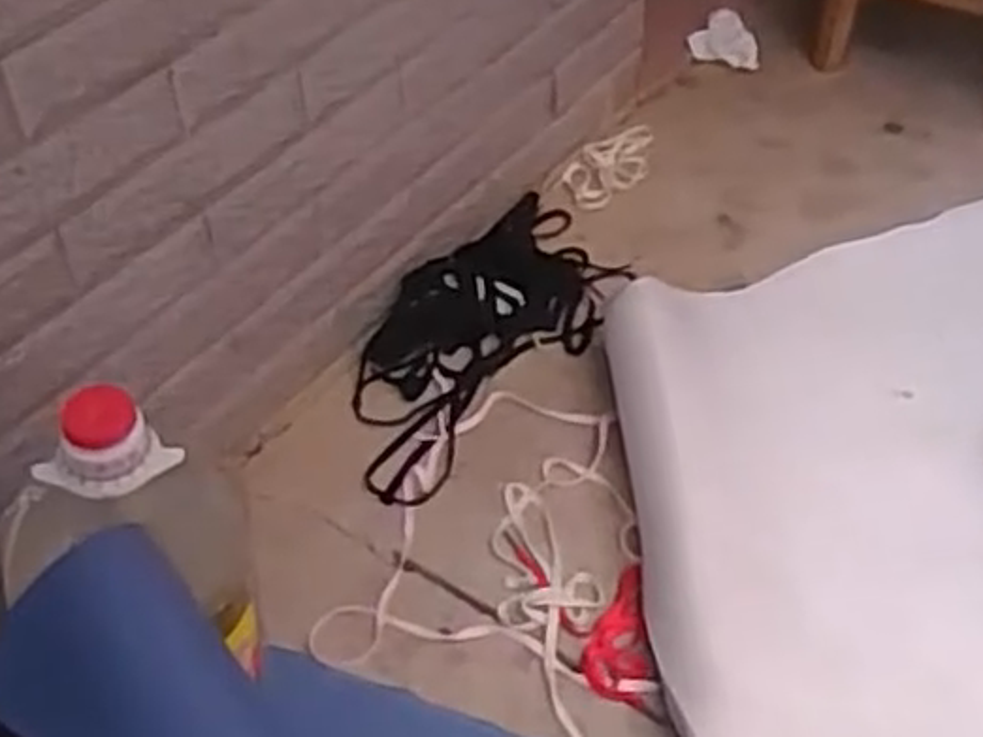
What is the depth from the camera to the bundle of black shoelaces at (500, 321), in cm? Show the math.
Edge pixels: (380, 500), (627, 266)
Actual size across the view ≈ 33.0 cm
Apparent size = sqrt((627 - 380)^2 + (500 - 266)^2) = 340 px
Focal length ≈ 1180 px
Depth = focal length * actual size / apparent size = 1180 * 33.0 / 340 = 114.5 cm
